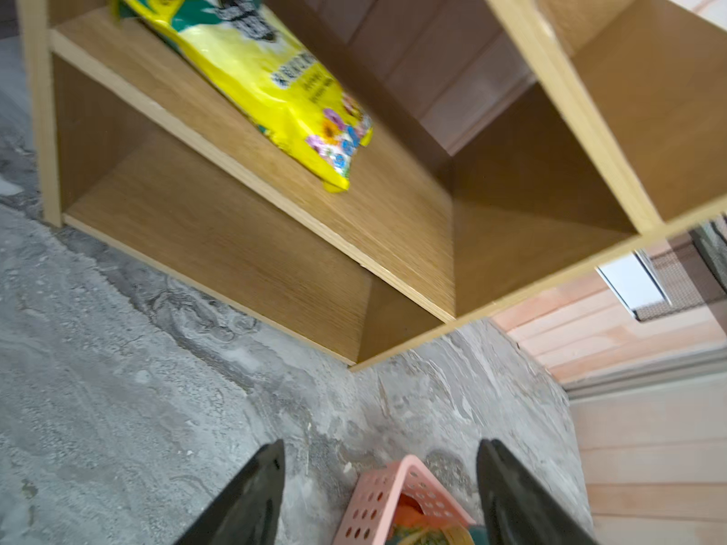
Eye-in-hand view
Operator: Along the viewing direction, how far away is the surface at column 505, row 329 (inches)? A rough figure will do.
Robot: It's 28 inches away.
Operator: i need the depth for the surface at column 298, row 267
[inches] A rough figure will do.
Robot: 15 inches from the camera.
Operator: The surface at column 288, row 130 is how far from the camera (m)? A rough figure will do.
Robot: 0.20 meters from the camera.
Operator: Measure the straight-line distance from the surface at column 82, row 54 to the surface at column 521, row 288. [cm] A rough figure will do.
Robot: About 29 centimeters.
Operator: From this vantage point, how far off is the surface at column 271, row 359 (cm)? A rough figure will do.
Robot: 33 centimeters, roughly.
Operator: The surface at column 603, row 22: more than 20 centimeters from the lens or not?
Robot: Yep
